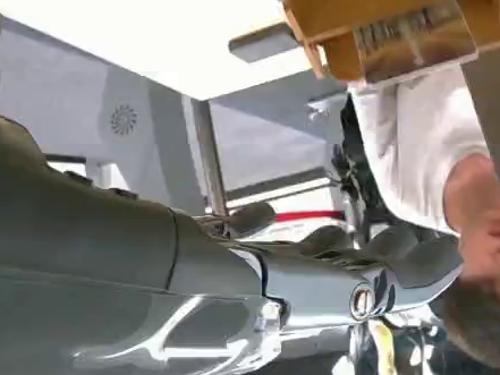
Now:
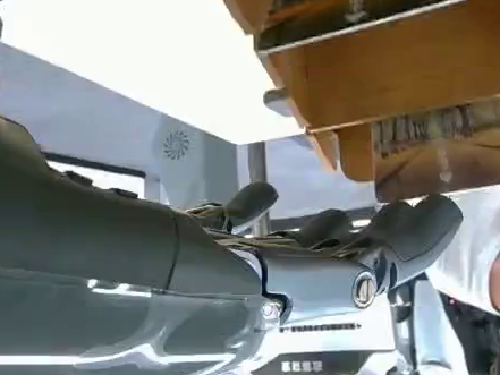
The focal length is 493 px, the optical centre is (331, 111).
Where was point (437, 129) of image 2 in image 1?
[406, 28]
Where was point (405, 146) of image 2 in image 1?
[383, 43]
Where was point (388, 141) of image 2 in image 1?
[369, 41]
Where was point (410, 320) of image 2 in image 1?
hidden
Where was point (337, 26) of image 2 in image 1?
out of view
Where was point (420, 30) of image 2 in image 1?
out of view
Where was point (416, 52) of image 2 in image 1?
out of view
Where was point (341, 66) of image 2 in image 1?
out of view
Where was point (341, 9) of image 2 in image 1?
out of view
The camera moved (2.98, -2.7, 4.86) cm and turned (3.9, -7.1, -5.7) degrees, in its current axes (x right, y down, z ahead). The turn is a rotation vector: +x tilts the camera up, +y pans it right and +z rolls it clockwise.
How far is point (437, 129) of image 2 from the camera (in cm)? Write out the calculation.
In image 1: (406, 28)
Lens distortion: small
With the camera's turn undone = (406, 28) rotated by (-3.9, 7.1, 5.7) degrees = (475, 71)
Shift in y = 71 - 129 = -58 px
Pixels from centre = 71 - 111 = -40 px
Depth = (focal length · move down - pixels from centre · move ahead) / shift = (493 · (-2.7) - (-40) · 4.86) / (-58) = (-1331.1 - (-194.4)) / (-58) = -1136.7 / (-58) = 19.6 cm
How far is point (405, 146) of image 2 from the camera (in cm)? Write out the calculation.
In image 1: (383, 43)
Lens distortion: small
With the camera's turn undone = (383, 43) rotated by (-3.9, 7.1, 5.7) degrees = (450, 84)
Shift in y = 84 - 146 = -62 px
Pixels from centre = 84 - 111 = -27 px
Depth = (focal length · move down - pixels from centre · move ahead) / shift = (493 · (-2.7) - (-27) · 4.86) / (-62) = (-1331.1 - (-131.22)) / (-62) = -1199.88 / (-62) = 19.4 cm
